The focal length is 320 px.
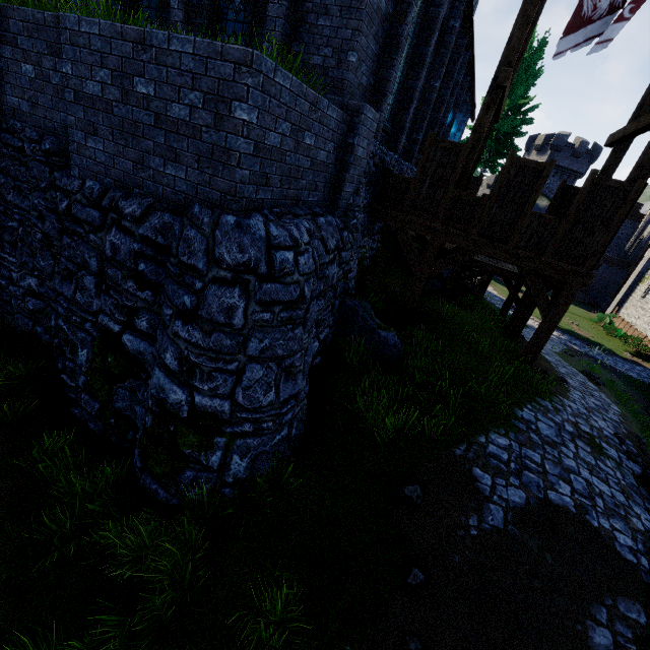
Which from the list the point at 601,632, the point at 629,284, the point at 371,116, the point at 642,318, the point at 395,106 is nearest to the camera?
the point at 601,632

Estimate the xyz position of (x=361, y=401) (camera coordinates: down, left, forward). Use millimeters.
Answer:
(1552, -730, 6578)

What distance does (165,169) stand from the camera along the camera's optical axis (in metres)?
4.86

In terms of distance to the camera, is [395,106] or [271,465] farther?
[395,106]

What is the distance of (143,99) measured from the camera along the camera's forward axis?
463 centimetres

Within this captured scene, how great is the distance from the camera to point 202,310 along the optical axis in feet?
14.6

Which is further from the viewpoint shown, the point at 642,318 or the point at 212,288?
the point at 642,318

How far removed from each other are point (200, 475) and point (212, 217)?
3733 mm

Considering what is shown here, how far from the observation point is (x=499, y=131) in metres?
25.8

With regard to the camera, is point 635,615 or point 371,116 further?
point 371,116

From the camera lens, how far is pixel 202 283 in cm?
439

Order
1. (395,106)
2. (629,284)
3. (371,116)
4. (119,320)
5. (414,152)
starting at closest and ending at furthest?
(119,320), (371,116), (395,106), (414,152), (629,284)

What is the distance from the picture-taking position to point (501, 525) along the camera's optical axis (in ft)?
16.6

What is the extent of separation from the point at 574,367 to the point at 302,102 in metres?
15.6

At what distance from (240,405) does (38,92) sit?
21.0 feet

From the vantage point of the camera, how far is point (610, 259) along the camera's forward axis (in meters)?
39.2

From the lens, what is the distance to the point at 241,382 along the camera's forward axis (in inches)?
182

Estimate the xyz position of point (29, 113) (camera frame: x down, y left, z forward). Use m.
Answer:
(-3.79, 5.28, 5.82)

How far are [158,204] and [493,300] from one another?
30.8 meters

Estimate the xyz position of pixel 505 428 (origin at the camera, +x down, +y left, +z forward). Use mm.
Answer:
(2085, -3647, 6574)

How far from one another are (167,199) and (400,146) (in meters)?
9.98

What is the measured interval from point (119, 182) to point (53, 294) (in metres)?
2.78

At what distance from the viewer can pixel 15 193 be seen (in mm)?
6332
